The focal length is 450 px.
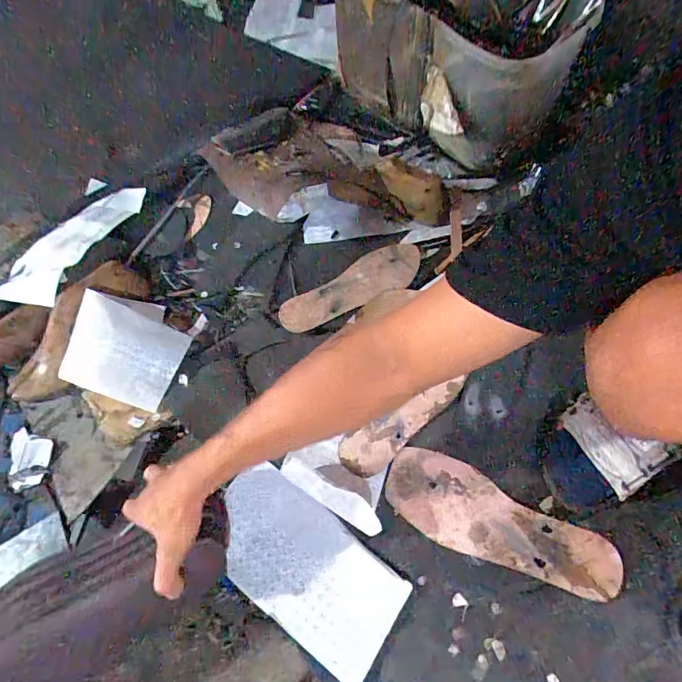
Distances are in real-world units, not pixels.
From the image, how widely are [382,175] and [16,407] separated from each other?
64.4cm

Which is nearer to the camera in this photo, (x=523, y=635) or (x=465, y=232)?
(x=523, y=635)

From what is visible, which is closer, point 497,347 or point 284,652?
point 497,347

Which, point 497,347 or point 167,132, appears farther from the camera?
point 167,132

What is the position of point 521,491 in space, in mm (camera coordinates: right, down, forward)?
(220, 183, 546)

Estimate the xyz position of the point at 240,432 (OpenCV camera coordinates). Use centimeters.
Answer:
(-9.1, 8.3, 40.6)

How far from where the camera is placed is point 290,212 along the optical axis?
728 millimetres

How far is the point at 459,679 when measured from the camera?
1.492ft

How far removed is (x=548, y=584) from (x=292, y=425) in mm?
335

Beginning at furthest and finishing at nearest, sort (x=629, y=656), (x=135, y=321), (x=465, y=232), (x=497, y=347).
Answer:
(x=465, y=232) → (x=135, y=321) → (x=629, y=656) → (x=497, y=347)

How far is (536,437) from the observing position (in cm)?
55.6

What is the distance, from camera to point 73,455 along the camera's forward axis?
59.8 centimetres

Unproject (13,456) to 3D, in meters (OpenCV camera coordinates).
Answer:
(-0.438, 0.154, 0.598)

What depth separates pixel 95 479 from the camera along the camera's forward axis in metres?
0.57

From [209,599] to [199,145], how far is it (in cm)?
64.9

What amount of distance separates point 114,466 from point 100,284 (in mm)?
274

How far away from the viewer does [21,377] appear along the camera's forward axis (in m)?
0.65

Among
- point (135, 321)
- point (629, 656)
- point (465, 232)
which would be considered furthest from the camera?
point (465, 232)

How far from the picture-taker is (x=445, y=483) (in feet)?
1.76

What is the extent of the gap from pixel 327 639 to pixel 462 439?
0.896ft

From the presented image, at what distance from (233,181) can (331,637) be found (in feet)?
2.18

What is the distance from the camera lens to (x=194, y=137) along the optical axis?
0.69m

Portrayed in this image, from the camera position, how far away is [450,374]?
0.34 m
